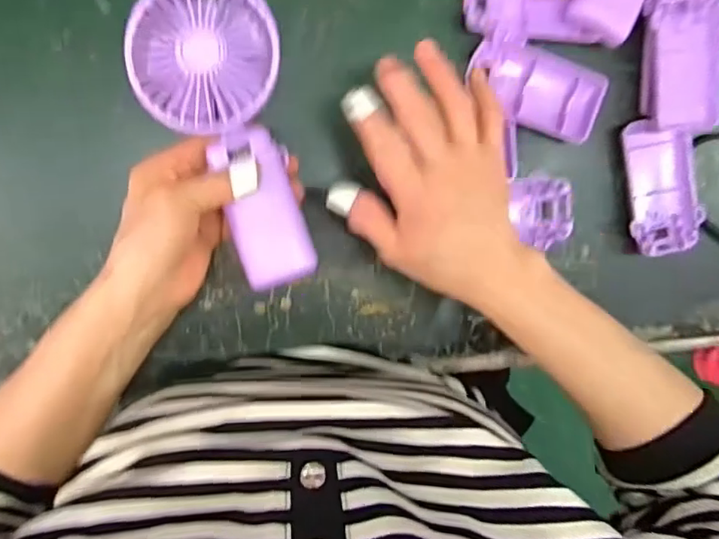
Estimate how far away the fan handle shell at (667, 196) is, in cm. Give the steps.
Endpoints: (646, 119), (659, 256)
Real size ~ 9.6 cm
Size in the image = sqrt((659 - 646)**2 + (256 - 119)**2) = 138 px
Focal length ~ 580 px
Depth = focal length * real size / size in the image = 580 * 9.6 / 138 = 40.3 cm
